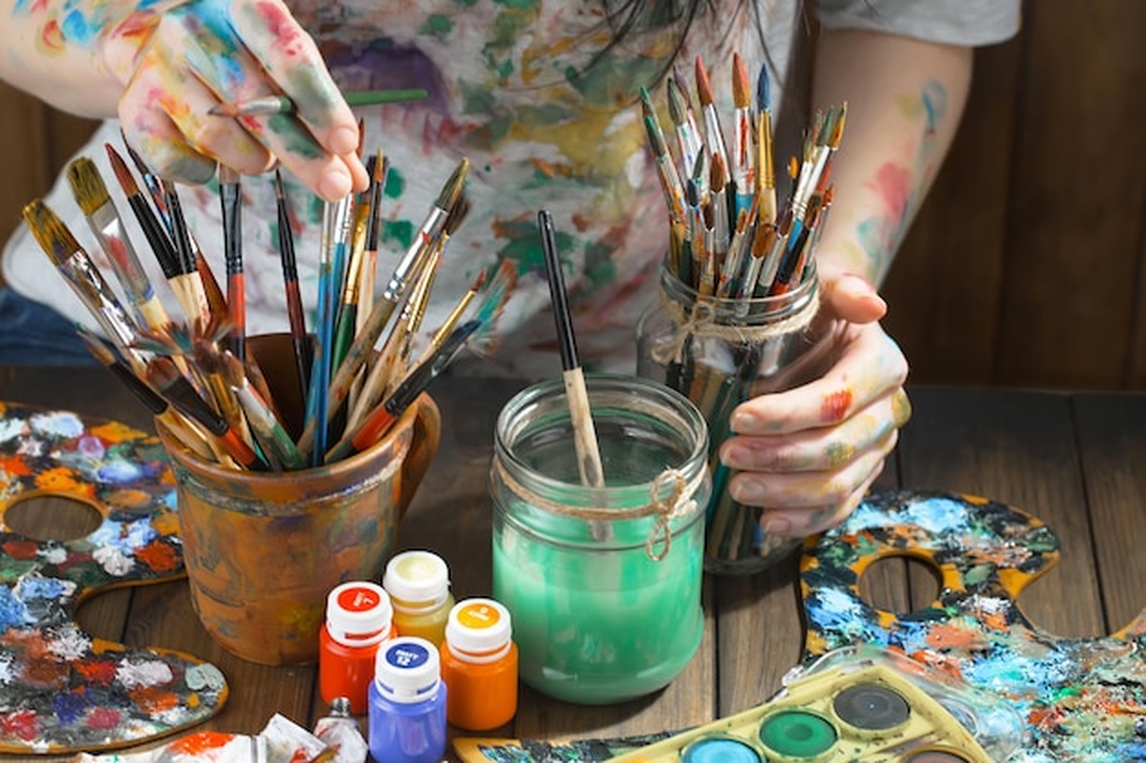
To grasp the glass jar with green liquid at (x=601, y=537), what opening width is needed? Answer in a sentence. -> For the glass jar with green liquid at (x=601, y=537), the width is 8.8 centimeters.
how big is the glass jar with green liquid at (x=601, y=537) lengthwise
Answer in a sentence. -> The longest side of the glass jar with green liquid at (x=601, y=537) is approximately 13.7 centimeters.
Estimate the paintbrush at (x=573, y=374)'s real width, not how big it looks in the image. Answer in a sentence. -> A gripper closing on the paintbrush at (x=573, y=374) needs an opening of about 0.8 centimeters.
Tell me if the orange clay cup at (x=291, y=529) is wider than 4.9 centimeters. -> Yes.
